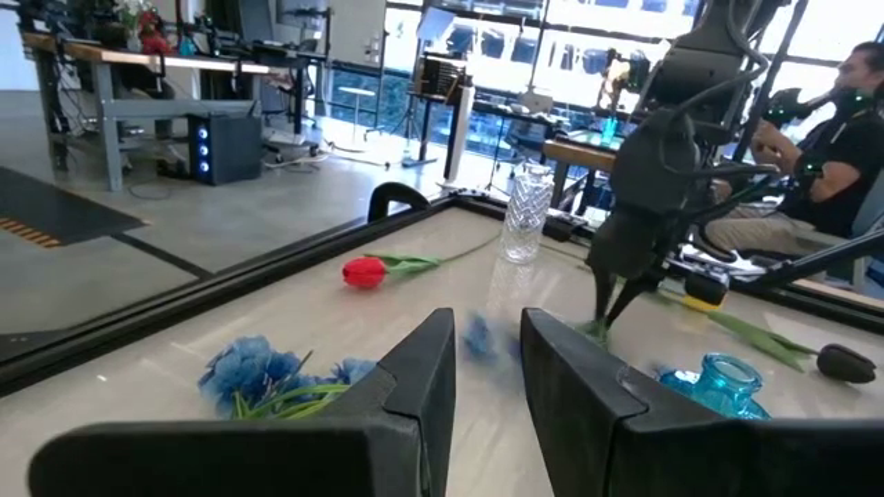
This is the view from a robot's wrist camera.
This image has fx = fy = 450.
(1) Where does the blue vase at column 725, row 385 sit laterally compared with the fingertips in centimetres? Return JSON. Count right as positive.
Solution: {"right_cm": 14.9}
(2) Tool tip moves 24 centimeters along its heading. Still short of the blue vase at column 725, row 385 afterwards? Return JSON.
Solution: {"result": false}
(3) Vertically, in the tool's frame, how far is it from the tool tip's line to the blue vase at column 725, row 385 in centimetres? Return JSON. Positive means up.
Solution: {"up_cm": -10.2}
